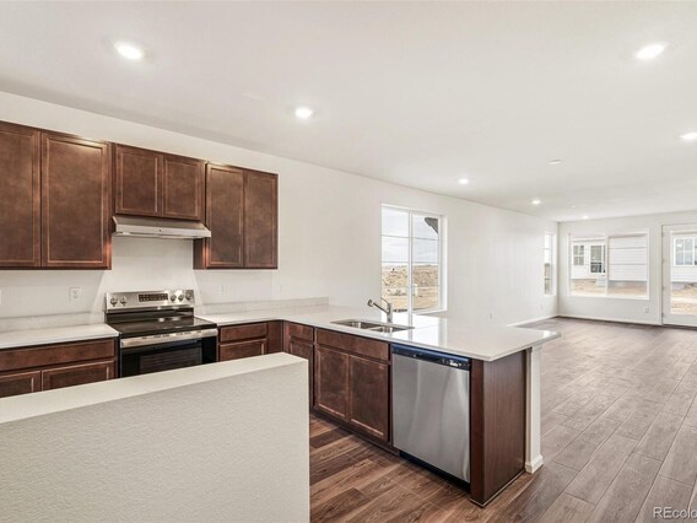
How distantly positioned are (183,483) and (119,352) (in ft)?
6.88

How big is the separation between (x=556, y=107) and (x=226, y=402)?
3.22 metres

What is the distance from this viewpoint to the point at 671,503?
7.63 feet

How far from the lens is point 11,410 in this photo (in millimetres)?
848

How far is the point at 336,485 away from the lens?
8.13 feet

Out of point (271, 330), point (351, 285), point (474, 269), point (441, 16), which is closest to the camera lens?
point (441, 16)

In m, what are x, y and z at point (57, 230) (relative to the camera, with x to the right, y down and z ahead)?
(-2.20, -0.24, 2.79)

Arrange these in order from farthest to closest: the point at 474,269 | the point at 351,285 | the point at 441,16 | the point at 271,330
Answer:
the point at 474,269
the point at 351,285
the point at 271,330
the point at 441,16

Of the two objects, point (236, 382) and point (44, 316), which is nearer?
point (236, 382)

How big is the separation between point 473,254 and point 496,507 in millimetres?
5494

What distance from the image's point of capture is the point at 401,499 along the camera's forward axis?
7.72ft

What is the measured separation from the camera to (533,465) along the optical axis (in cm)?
266

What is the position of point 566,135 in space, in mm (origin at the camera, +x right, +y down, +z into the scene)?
(2084, -1206, 3650)

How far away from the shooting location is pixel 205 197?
358 cm

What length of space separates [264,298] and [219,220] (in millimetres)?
1092

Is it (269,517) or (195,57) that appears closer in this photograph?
(269,517)

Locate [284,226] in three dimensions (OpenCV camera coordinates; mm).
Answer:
(-772, -417, 4459)

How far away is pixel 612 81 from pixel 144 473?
3367mm

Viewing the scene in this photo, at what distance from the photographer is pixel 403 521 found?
2157 millimetres

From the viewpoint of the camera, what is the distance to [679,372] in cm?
509

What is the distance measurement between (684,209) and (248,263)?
9423mm

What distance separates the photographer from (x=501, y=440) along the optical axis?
242 cm
